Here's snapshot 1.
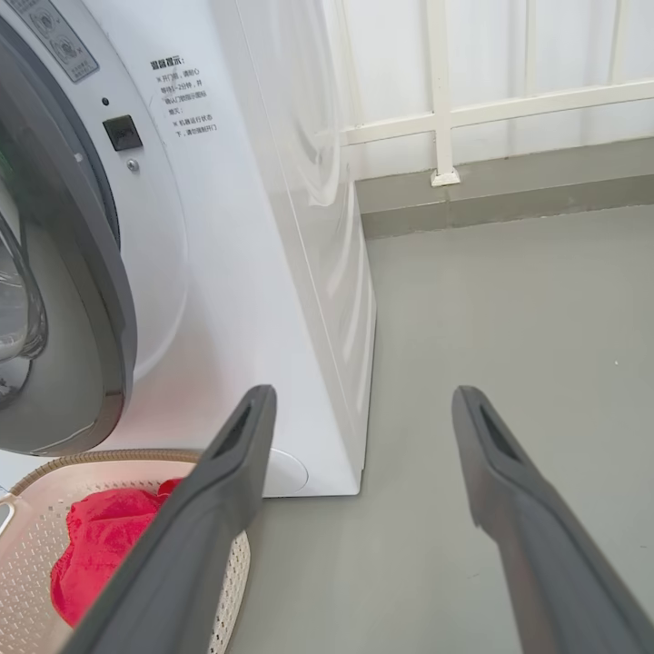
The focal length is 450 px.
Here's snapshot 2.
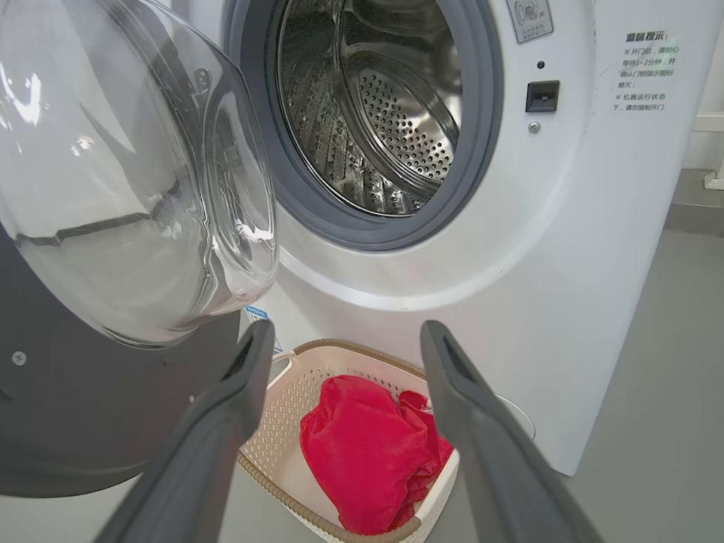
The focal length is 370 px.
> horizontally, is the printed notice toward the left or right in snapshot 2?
Right
